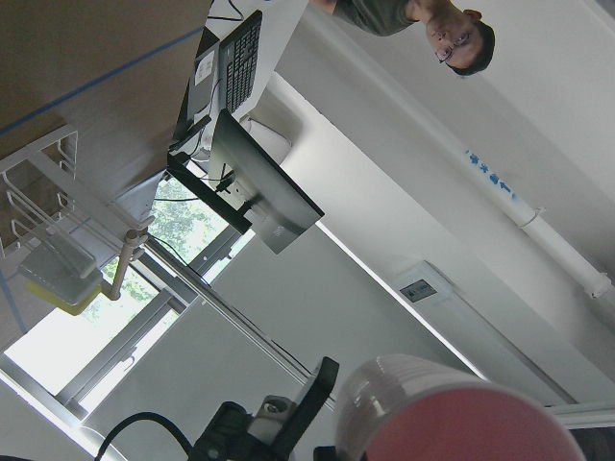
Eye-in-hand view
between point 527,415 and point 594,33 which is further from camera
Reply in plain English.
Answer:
Point 594,33 is more distant.
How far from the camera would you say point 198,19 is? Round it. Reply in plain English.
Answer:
It's 0.7 m away.
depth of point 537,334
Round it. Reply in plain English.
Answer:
It's about 2.5 m away.
